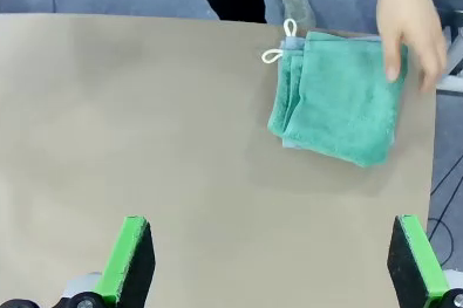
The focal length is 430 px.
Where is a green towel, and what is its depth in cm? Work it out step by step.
Pixel: (342, 105)
Edge pixels: (277, 86), (399, 106)
Size in pixels = √((399 - 277)² + (106 - 86)²) = 124 px
True size ≈ 18.5 cm
Depth = focal length × true size / size in pixels = 430 × 18.5 / 124 = 64.2 cm
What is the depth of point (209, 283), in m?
0.61
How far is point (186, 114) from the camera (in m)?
0.68
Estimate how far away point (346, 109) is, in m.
0.61
